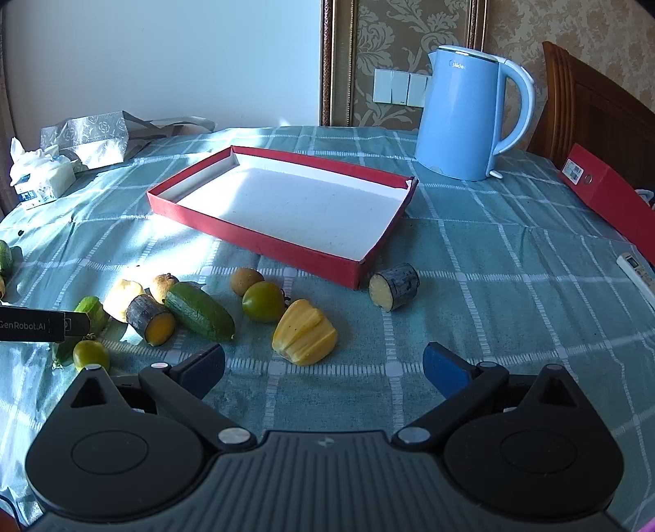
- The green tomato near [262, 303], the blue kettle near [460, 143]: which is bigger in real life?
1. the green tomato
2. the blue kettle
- 2
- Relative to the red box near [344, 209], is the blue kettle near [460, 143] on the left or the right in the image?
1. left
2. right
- 2
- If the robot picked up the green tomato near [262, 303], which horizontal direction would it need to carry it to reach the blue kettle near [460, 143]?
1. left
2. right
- 2
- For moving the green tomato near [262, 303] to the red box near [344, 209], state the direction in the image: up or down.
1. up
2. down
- 1
